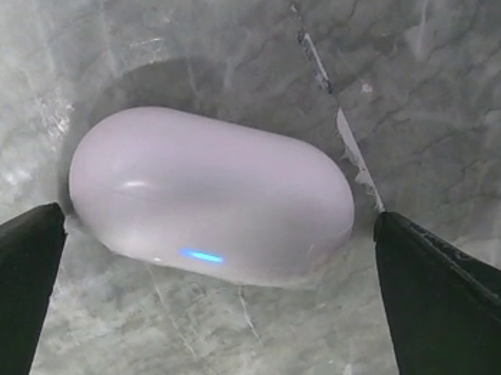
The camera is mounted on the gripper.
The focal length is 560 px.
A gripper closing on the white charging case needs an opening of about four centimetres.
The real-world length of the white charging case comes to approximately seven centimetres.
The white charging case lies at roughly thirteen centimetres from the camera.
